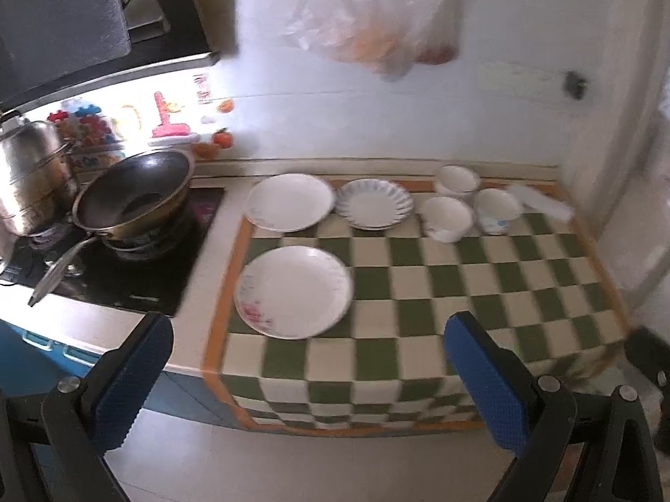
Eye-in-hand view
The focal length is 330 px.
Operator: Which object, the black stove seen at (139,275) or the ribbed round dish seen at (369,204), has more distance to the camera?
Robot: The ribbed round dish
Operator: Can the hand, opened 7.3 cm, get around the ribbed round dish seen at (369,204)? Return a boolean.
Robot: False
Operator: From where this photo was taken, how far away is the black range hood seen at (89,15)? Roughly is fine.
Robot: 40 cm
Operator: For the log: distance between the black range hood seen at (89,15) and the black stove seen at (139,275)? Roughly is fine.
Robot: 54 cm
